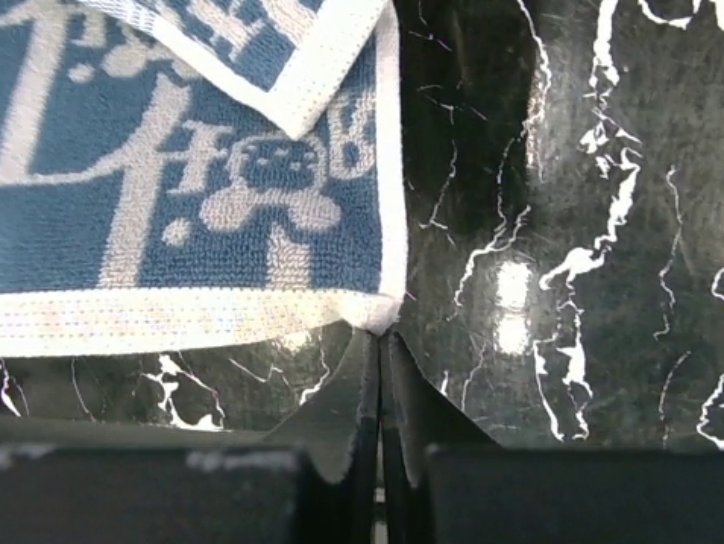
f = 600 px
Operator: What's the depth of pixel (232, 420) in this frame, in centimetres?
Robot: Roughly 24.8 centimetres.
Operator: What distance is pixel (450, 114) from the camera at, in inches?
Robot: Looks like 7.5 inches.
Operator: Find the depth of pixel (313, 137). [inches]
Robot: 6.1 inches.
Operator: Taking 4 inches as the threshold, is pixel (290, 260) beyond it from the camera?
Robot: yes
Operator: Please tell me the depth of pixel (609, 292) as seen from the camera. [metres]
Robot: Looks like 0.201 metres.
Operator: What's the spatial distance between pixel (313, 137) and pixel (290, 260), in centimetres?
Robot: Estimated: 3.7 centimetres.
